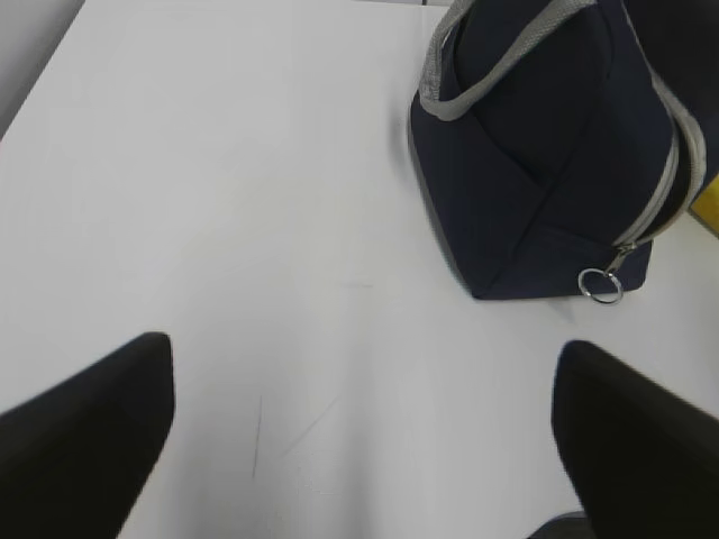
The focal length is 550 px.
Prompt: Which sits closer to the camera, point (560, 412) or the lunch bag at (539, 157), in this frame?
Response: point (560, 412)

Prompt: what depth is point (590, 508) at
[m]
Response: 0.106

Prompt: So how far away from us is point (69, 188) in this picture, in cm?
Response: 44.5

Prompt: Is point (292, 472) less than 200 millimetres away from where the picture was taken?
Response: no

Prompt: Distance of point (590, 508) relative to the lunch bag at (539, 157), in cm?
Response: 25.8

